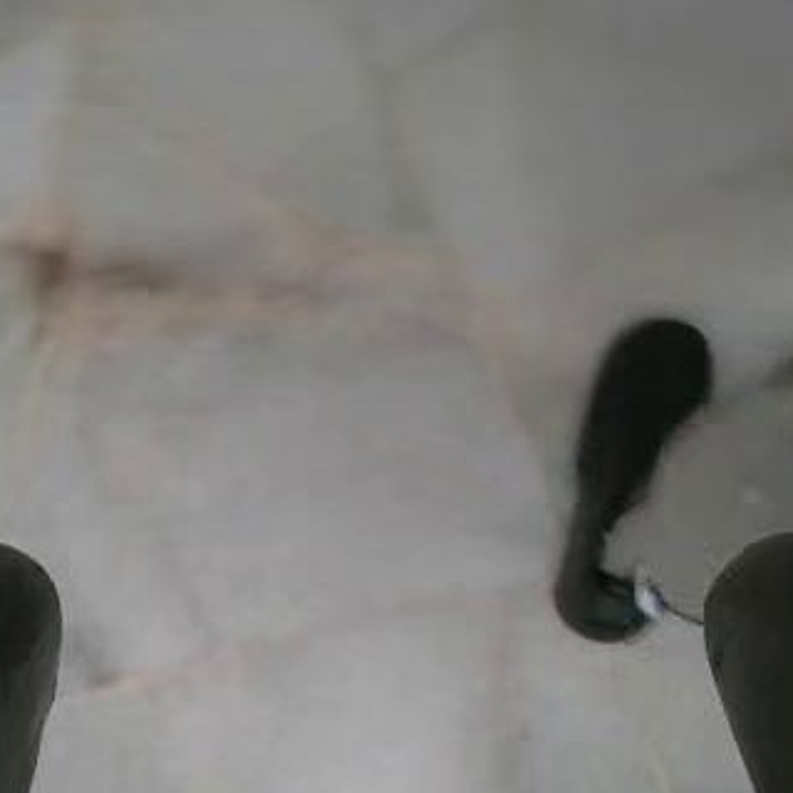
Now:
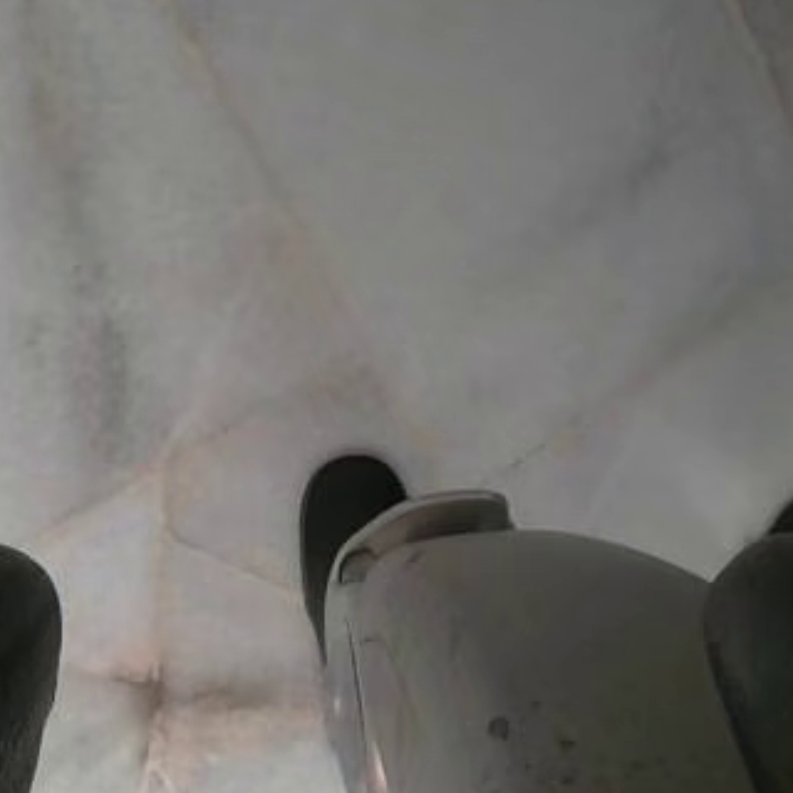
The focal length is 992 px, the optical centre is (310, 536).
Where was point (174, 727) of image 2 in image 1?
[71, 300]
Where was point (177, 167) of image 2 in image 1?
out of view
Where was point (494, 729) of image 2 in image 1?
moved
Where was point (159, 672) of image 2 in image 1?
[58, 239]
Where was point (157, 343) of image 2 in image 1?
out of view
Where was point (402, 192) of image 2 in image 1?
out of view
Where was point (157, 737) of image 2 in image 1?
[52, 310]
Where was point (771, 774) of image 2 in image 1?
on the gripper
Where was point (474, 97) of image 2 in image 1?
out of view
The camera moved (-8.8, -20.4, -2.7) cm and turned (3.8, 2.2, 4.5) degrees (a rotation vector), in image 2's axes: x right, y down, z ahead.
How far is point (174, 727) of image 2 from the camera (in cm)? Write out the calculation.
Same point in image 1: (71, 300)
Lens distortion: small
Corrected for the turn = (71, 300) rotated by (-3.8, -2.2, -4.5) degrees = (18, 387)
Shift in y = 387 - 727 = -340 px
Pixels from centre = 387 - 536 = -149 px
Depth = (focal length * move down - pixels from centre * move ahead) / shift = (992 * (-20.4) - (-149) * (-2.7)) / (-340) = (-20236.8 - 402.3) / (-340) = -20639.1 / (-340) = 60.7 cm
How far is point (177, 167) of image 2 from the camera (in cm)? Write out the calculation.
Same point in image 1: out of view, so can't triangulate
Depth by eye ~ 57.1 cm
